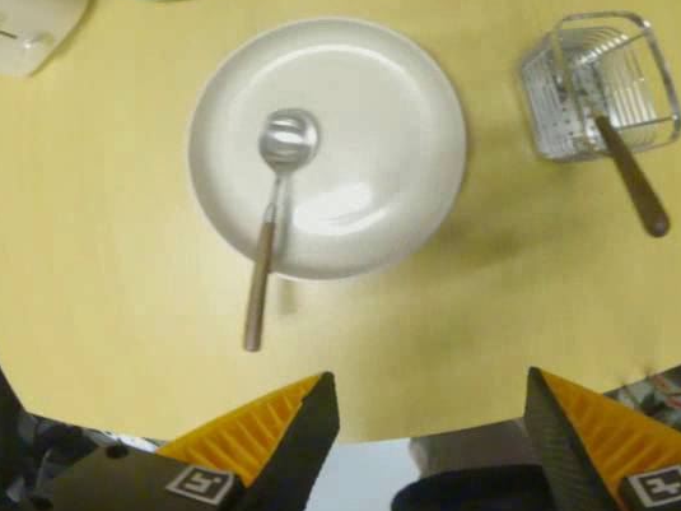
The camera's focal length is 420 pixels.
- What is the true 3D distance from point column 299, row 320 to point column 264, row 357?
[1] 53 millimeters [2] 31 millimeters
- 1
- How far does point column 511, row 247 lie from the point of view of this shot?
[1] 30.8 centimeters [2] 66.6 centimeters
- 1
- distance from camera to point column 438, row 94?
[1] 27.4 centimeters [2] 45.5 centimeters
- 1
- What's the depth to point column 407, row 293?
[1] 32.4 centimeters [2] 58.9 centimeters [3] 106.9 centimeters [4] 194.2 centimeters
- 1
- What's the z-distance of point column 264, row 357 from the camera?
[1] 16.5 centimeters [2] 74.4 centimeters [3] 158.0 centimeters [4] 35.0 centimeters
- 4
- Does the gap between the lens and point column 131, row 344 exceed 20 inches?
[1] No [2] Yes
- 1
